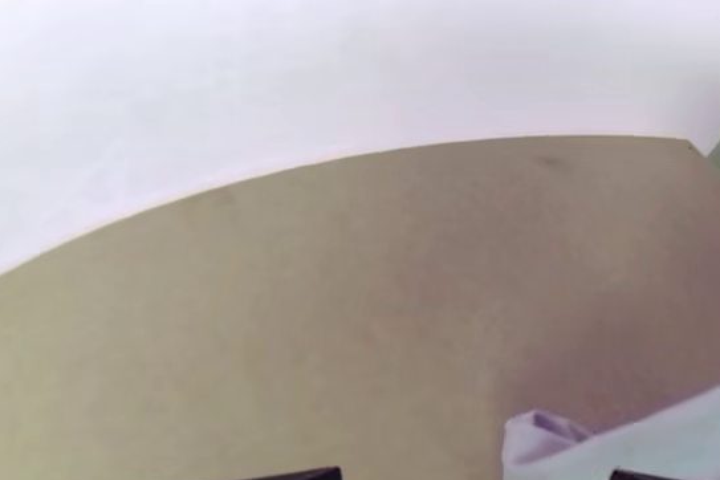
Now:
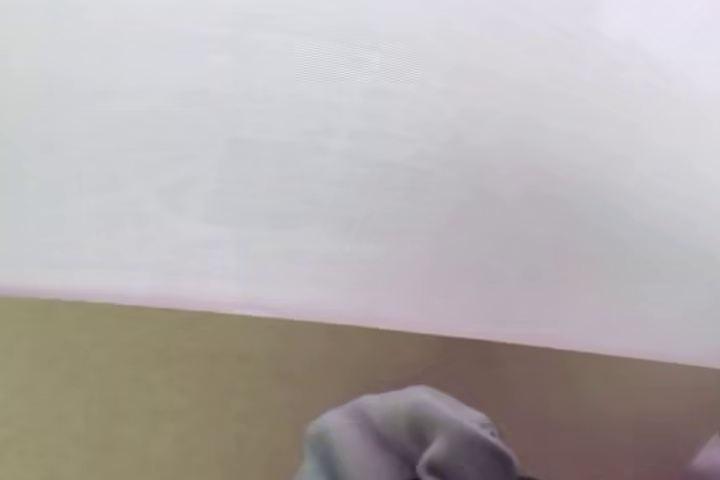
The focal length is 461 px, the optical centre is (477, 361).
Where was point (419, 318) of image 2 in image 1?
[148, 194]
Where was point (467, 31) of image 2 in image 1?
out of view
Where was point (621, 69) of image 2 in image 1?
out of view
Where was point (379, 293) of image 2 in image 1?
[106, 191]
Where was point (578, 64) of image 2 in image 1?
out of view
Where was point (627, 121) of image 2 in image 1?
out of view
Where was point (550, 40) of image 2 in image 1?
out of view
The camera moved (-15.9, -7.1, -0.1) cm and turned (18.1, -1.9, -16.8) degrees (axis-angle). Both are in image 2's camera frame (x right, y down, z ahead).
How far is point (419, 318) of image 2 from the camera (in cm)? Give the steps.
Match in image 1: (148, 194)
Lens distortion: too large to triangulate
Depth ≈ 29.7 cm
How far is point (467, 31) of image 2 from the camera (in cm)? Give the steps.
Match in image 1: out of view, so can't triangulate
Depth ≈ 16.1 cm
